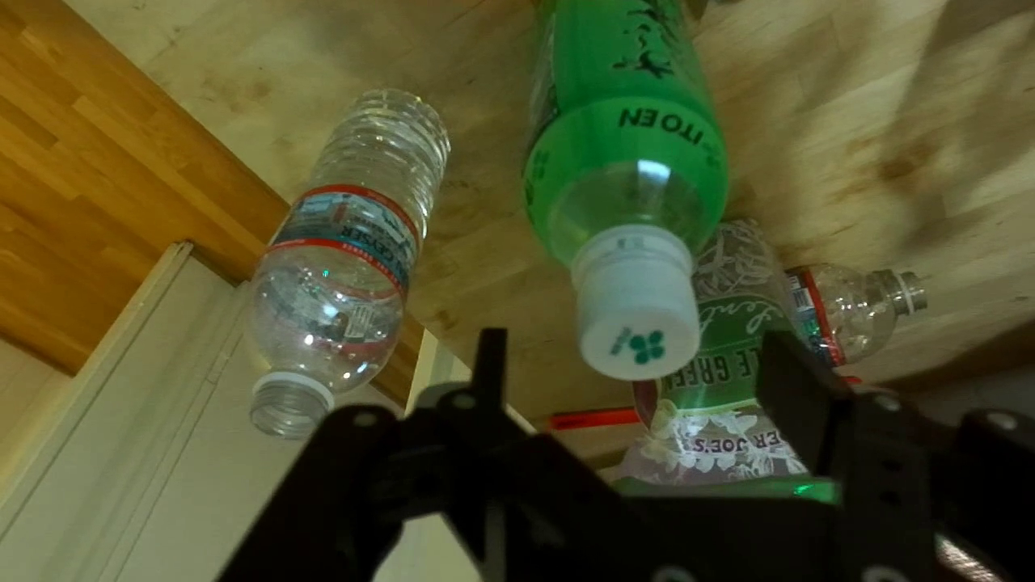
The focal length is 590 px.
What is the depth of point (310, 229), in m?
0.24
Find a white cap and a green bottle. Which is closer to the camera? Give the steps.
White cap: at (640, 316), depth ≈ 13.6 cm
Green bottle: at (626, 162), depth ≈ 16.0 cm
Comparison: 13.6 < 16.0
Closer to the camera: white cap
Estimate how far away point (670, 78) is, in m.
0.18
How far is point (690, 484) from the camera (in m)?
0.27
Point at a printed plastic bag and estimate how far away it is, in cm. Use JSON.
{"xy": [728, 380], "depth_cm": 28.1}
